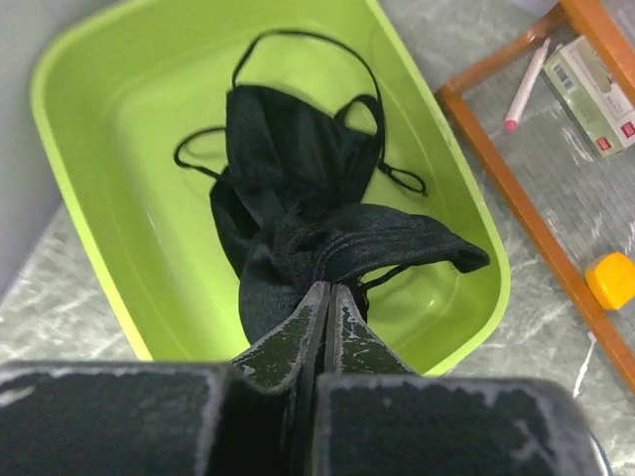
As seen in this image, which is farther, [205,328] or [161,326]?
[205,328]

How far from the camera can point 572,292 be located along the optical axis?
385 mm

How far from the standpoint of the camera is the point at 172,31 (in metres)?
0.374

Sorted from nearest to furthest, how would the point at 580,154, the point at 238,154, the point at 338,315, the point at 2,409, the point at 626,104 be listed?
1. the point at 2,409
2. the point at 338,315
3. the point at 238,154
4. the point at 626,104
5. the point at 580,154

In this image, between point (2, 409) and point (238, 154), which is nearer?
point (2, 409)

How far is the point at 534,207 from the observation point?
1.297 ft

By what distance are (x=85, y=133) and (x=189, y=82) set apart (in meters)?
0.104

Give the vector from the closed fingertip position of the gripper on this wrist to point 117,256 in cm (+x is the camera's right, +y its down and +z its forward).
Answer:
(-15.6, -0.4, 18.7)

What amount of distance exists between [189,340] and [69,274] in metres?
0.123

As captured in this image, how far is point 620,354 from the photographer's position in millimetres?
379

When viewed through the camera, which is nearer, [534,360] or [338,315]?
[338,315]

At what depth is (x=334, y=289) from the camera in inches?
5.32

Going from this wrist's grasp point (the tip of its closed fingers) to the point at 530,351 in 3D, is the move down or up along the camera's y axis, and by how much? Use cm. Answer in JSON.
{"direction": "down", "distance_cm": 9.1}

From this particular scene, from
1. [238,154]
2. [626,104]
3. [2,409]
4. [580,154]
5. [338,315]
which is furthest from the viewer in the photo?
[580,154]

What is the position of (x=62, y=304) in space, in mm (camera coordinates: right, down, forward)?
(-220, 58, 387)

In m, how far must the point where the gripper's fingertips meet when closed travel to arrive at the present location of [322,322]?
0.045

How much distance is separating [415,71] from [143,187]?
25.8cm

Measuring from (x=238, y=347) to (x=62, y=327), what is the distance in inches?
5.97

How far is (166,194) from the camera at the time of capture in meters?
0.401

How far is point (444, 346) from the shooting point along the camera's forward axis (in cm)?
33.3

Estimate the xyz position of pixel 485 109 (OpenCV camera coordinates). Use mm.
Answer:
(171, -130, 421)

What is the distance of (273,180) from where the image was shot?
1.125 feet

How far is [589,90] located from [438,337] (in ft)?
0.886

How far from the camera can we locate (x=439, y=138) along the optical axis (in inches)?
13.50

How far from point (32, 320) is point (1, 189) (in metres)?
0.113

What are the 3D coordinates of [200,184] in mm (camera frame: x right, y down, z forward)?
(-106, -49, 403)

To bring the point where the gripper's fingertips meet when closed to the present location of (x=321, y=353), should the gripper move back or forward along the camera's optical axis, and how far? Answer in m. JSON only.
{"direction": "back", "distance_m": 0.061}
